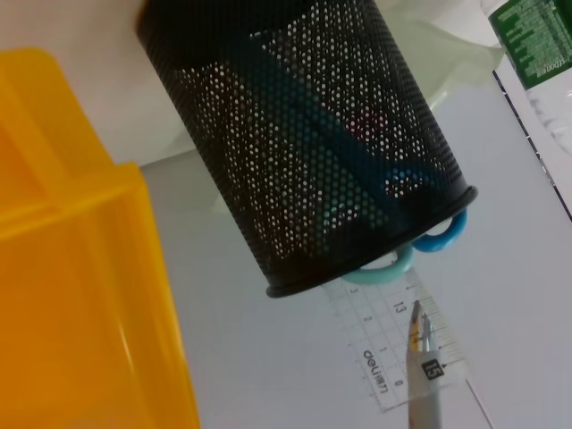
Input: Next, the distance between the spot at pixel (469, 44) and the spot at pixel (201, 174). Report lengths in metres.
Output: about 0.219 m
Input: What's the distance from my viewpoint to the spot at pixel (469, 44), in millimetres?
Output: about 343 mm
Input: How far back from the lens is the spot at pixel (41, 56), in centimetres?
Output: about 10.1 cm
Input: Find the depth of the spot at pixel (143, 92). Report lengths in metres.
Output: about 0.250 m
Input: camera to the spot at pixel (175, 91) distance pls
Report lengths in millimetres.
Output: about 189 mm
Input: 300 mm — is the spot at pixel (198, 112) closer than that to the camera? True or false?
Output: true
